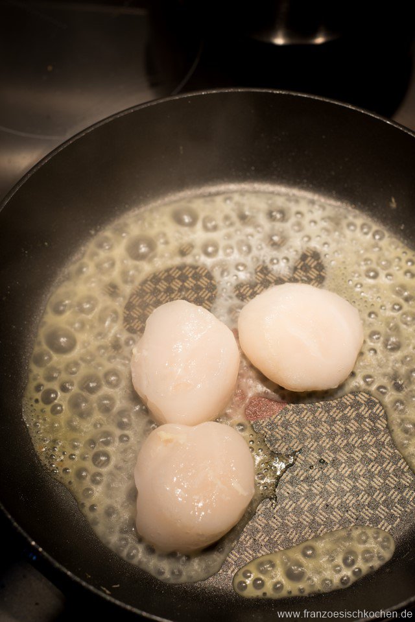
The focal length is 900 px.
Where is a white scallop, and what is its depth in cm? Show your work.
Location: (191, 485)
Opposite edges: (157, 549), (225, 425)
Span in pixels = √((225 - 157)² + (549 - 425)²) = 141 px
Actual span ≈ 5.0 cm
Depth = focal length × actual span / span in pixels = 900 × 5.0 / 141 = 31.9 cm
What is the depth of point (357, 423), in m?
0.35
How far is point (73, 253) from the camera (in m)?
0.39
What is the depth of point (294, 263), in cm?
38.8
